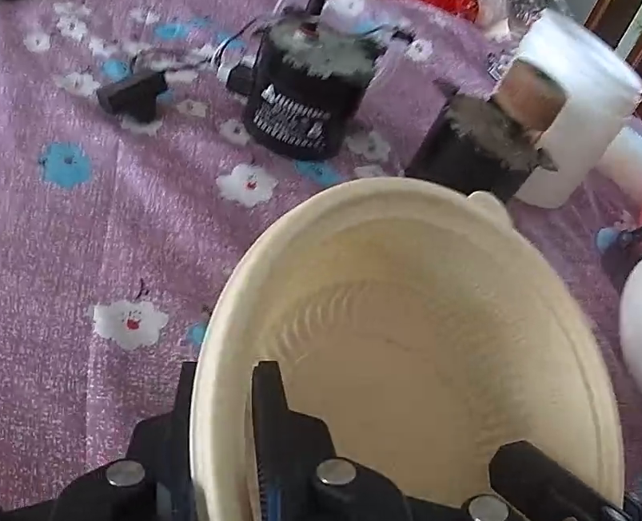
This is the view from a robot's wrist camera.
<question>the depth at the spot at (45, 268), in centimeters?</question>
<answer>Roughly 16.3 cm from the viewpoint.</answer>
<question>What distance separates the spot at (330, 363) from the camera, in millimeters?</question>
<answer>The camera is 148 mm from the spot at (330, 363).</answer>
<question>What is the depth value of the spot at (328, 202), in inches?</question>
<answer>Roughly 5.2 in.</answer>
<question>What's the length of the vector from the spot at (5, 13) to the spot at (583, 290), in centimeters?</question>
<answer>Approximately 41.2 cm.</answer>
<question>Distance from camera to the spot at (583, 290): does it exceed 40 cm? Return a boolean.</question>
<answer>False</answer>
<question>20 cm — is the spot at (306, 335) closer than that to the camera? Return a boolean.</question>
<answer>True</answer>
